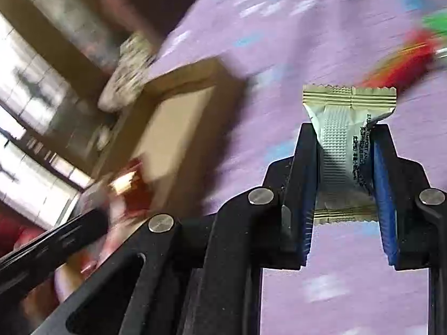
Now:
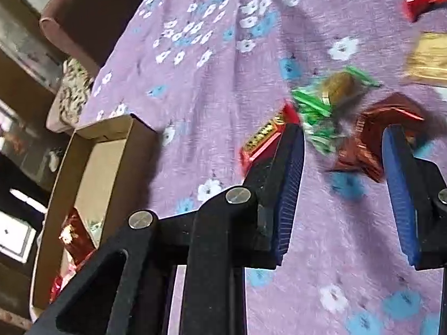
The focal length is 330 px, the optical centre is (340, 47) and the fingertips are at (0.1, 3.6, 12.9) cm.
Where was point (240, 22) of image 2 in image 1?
out of view
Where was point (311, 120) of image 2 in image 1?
out of view
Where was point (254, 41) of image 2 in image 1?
out of view
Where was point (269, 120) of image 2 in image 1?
[393, 51]
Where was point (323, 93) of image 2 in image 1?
out of view
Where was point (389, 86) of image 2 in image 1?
out of view
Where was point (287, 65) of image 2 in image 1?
[409, 1]
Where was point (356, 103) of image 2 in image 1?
out of view
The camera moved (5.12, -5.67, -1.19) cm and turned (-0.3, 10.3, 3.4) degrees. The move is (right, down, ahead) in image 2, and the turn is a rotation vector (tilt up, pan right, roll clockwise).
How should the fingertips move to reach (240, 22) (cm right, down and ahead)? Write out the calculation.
Same point in image 1: out of view, so can't triangulate
Estimated depth ≈ 36.0 cm
Right of the camera ≈ -11.3 cm
Down from the camera ≈ -2.8 cm
Offset = (right, down, depth) - fingertips = (-11.3, -2.8, 36.0) - (0.1, 3.6, 12.9) = (-11.4, -6.4, 23.1) cm
Would the fingertips close on that exact spot? no
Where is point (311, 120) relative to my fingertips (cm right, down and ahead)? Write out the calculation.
Same point in image 1: out of view, so can't triangulate
Estimated depth ≈ 21.7 cm
Right of the camera = (x - centre x) * depth / focal length = (311 - 340) * 21.7 / 330 = -1.9 cm
Down from the camera = (y - centre y) * depth / focal length = (120 - 47) * 21.7 / 330 = 4.8 cm
Offset = (right, down, depth) - fingertips = (-1.9, 4.8, 21.7) - (0.1, 3.6, 12.9) = (-2.0, 1.2, 8.8) cm
Would the fingertips close on that exact spot? no
